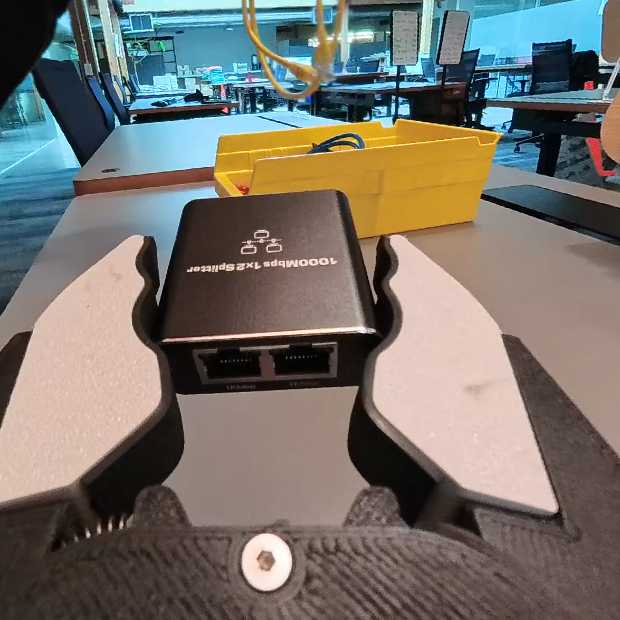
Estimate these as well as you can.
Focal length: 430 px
The actual distance between the surface at (x=500, y=104) and the surface at (x=189, y=99) is close to 241 cm.
The photo places the surface at (x=566, y=86) at a depth of 397 cm.
With the surface at (x=500, y=104) set to zero depth, the surface at (x=189, y=99) sits at 122 cm.
The surface at (x=470, y=416) appears at a camera distance of 8 cm.
The surface at (x=184, y=169) appears at a camera distance of 75 cm.
Judging by eye, the surface at (x=601, y=347) is 30 cm from the camera.
The surface at (x=396, y=488) appears at a camera distance of 8 cm.
A straight line from the surface at (x=184, y=169) to the surface at (x=601, y=347) would be 68 cm long.
